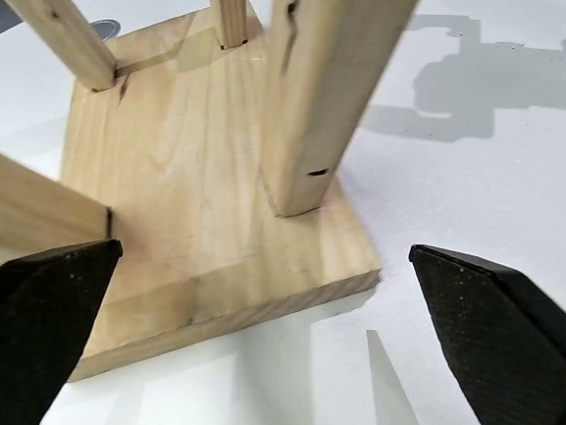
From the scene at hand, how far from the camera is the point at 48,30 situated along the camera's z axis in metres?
0.165

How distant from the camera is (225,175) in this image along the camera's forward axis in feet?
0.501

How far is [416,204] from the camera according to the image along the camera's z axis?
15.9cm

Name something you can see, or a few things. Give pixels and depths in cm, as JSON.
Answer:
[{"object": "seat board", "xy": [204, 214], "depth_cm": 14.1}]

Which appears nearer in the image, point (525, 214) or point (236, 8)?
point (525, 214)

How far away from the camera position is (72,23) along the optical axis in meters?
0.170

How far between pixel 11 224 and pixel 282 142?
9.3 cm

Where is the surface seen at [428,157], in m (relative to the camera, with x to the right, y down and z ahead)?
(0.083, -0.031, 0.175)

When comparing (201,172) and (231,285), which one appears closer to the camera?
(231,285)

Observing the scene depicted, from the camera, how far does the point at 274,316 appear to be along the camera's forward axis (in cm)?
12.9

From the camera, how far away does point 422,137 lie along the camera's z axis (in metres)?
0.183

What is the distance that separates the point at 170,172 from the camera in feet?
0.520

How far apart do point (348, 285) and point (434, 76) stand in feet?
0.542

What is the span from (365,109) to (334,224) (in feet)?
0.185

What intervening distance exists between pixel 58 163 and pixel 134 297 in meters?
0.151

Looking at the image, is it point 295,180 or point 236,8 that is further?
point 236,8

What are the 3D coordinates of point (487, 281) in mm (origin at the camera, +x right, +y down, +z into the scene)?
(44, 15, 66)

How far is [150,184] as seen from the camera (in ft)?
0.512
